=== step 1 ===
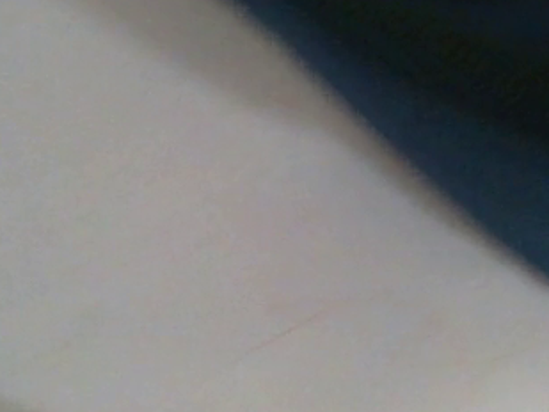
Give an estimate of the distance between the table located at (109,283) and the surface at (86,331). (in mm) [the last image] 13
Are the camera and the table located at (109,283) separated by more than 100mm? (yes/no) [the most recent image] yes
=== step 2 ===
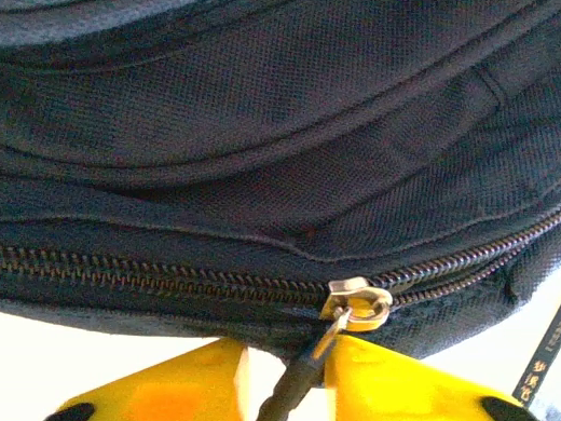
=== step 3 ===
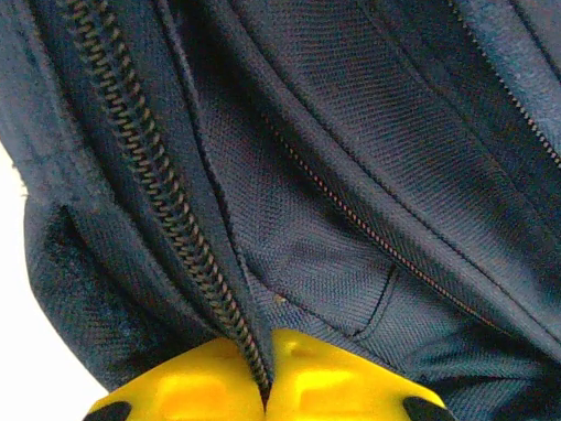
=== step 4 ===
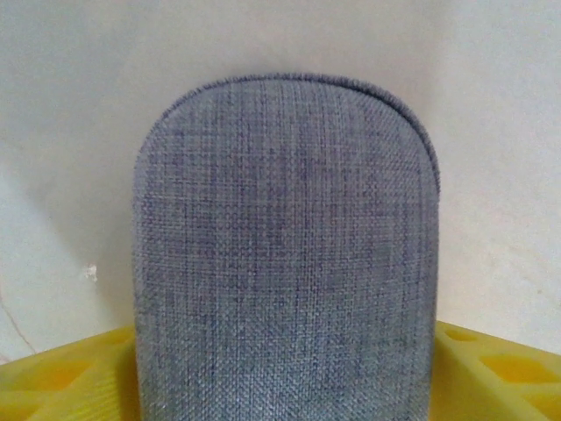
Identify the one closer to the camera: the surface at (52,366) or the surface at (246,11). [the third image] surface at (246,11)
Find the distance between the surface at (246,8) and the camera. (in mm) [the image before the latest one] 86
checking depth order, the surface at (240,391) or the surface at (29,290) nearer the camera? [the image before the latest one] surface at (240,391)
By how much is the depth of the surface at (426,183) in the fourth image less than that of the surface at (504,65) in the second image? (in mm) 45
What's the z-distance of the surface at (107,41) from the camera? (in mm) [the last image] 75
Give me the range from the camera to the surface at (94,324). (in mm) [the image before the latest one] 96
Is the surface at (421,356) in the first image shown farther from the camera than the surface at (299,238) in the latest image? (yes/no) yes
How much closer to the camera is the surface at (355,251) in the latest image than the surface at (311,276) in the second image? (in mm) 29
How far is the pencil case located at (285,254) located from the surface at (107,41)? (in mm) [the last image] 61
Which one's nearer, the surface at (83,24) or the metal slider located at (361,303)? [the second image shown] surface at (83,24)
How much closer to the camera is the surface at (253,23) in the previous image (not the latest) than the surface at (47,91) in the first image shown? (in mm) 81
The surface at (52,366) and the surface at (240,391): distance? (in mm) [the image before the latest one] 112
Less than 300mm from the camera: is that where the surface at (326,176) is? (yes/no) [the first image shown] yes
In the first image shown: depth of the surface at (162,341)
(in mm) 167
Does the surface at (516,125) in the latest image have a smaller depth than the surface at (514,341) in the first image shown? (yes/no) yes
